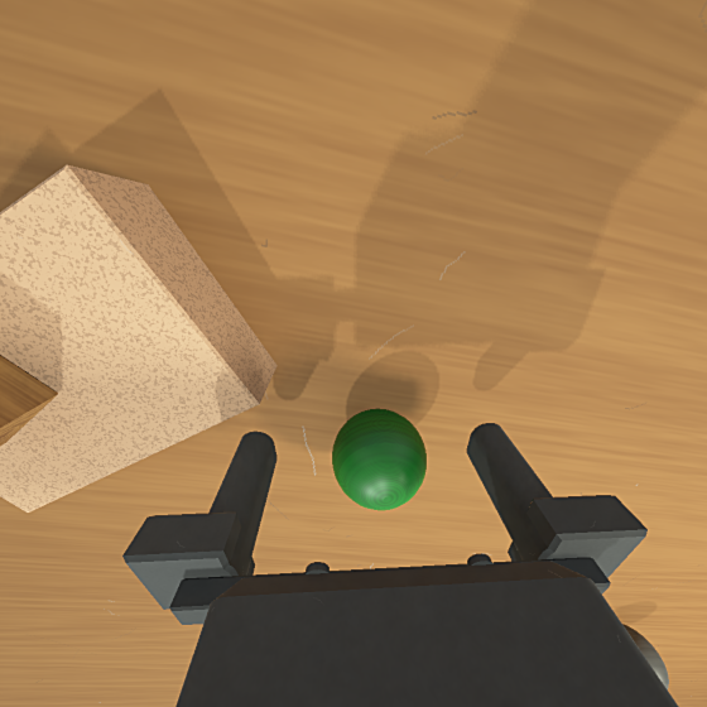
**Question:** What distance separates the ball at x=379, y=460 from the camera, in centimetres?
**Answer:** 9.4 centimetres

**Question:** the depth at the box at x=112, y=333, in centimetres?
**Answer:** 7.5 centimetres

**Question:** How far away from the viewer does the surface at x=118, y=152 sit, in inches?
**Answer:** 3.2 inches

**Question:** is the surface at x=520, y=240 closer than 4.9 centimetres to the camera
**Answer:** No

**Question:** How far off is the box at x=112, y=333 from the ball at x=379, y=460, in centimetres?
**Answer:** 9.1 centimetres

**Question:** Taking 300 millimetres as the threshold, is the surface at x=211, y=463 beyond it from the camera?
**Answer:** No

